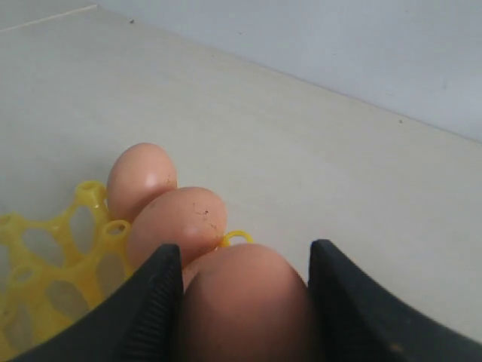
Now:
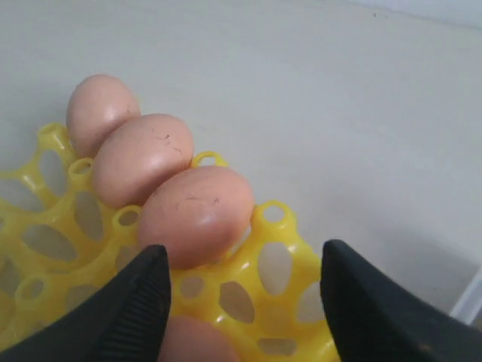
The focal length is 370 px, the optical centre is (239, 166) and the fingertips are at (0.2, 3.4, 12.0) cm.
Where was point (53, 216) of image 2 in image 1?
[75, 273]
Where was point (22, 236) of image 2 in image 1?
[44, 289]
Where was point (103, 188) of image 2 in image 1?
[136, 253]
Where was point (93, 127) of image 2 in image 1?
[133, 191]
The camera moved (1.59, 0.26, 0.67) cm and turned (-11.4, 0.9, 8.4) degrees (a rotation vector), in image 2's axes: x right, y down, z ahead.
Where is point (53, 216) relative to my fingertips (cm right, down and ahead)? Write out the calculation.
In image 1: (75, 273)
Lens distortion: small
With the camera's turn undone = (75, 273) rotated by (11.4, -0.9, -8.4) degrees = (87, 219)
Disparity in x = 87 - 53 = 34 px
Pixels from centre = 87 - 239 = -152 px
Depth = (focal length * move right - pixels from centre * move ahead) / disparity = (370 * 1.59 - (-152) * 0.67) / 34 = (588.3 - (-101.84)) / 34 = 690.14 / 34 = 20.3 cm
Right of the camera = (x - centre x) * depth / focal length = (53 - 239) * 20.3 / 370 = -10.2 cm
Down from the camera = (y - centre y) * depth / focal length = (216 - 166) * 20.3 / 370 = 2.7 cm
Offset = (right, down, depth) - fingertips = (-10.2, 2.7, 20.3) - (0.2, 3.4, 12.0) = (-10.4, -0.7, 8.3) cm
Between the fingers? no
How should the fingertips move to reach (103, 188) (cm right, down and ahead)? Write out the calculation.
In image 1: (136, 253)
Lens distortion: small
With the camera's turn undone = (136, 253) rotated by (11.4, -0.9, -8.4) degrees = (141, 192)
Disparity in x = 141 - 103 = 38 px
Pixels from centre = 141 - 239 = -98 px
Depth = (focal length * move right - pixels from centre * move ahead) / disparity = (370 * 1.59 - (-98) * 0.67) / 38 = (588.3 - (-65.66)) / 38 = 653.96 / 38 = 17.2 cm
Right of the camera = (x - centre x) * depth / focal length = (103 - 239) * 17.2 / 370 = -6.3 cm
Down from the camera = (y - centre y) * depth / focal length = (188 - 166) * 17.2 / 370 = 1.0 cm
Offset = (right, down, depth) - fingertips = (-6.3, 1.0, 17.2) - (0.2, 3.4, 12.0) = (-6.5, -2.4, 5.2) cm
Between the fingers? no
